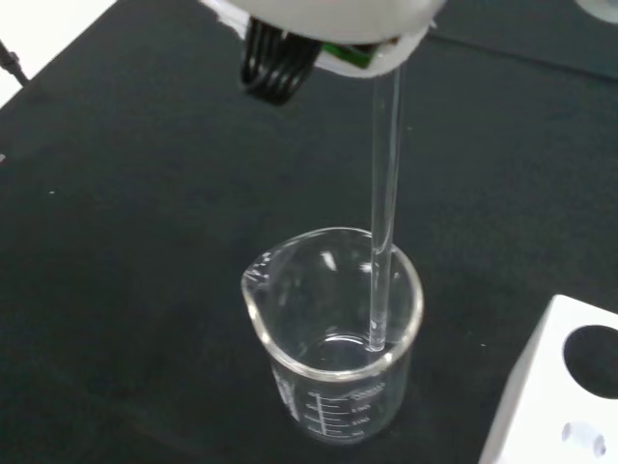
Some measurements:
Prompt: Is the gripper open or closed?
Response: No gripper fingers or jaws can be clearly seen, so it cannot be determined whether the gripper is open or closed.

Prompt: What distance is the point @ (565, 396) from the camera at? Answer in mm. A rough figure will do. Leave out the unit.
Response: 217

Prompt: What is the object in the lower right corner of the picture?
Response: A white object with a round hole

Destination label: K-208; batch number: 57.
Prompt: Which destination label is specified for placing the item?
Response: K-208

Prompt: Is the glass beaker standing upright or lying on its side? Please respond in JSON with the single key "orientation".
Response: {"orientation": "upright"}

